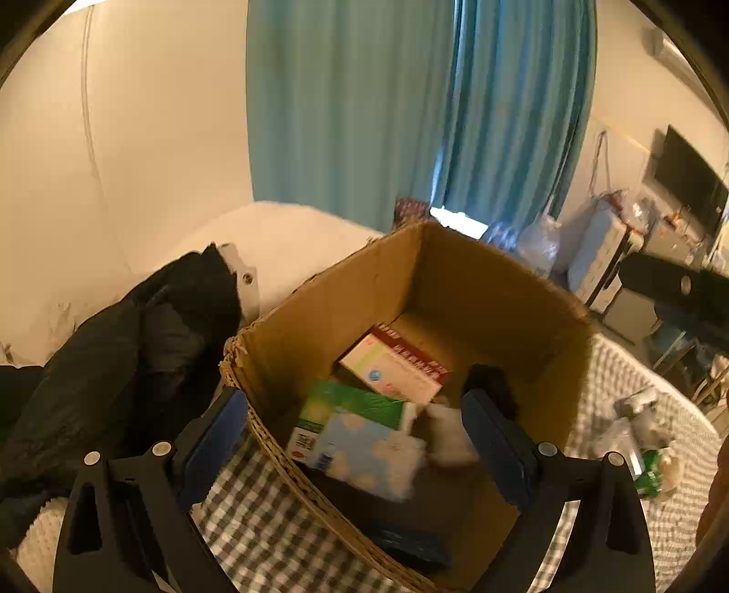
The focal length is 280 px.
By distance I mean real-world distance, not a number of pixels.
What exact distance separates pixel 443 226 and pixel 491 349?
0.518 ft

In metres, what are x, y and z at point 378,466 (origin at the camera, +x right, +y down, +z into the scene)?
(0.016, 0.103, 0.167)

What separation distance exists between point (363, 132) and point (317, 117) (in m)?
0.247

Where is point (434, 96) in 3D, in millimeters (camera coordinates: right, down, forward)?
(479, -1274, 1250)

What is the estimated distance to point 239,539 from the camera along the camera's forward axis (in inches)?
7.22

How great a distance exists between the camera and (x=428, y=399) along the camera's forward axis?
272mm

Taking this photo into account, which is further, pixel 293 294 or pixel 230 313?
pixel 230 313

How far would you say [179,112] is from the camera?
32.4cm

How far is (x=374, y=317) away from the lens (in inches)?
12.70

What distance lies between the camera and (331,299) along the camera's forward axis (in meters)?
0.239

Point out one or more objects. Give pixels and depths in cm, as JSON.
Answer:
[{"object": "cardboard box", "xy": [479, 283], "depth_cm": 28.9}, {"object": "checked cloth", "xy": [246, 515], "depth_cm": 20.3}]

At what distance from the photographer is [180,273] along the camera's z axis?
330 mm

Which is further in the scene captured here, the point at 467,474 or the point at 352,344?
the point at 352,344

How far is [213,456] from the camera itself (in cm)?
7.2

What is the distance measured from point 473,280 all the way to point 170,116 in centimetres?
53.7

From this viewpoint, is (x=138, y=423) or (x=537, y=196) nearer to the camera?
(x=138, y=423)

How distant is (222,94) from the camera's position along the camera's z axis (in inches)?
14.52

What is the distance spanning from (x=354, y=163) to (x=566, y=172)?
1454 millimetres
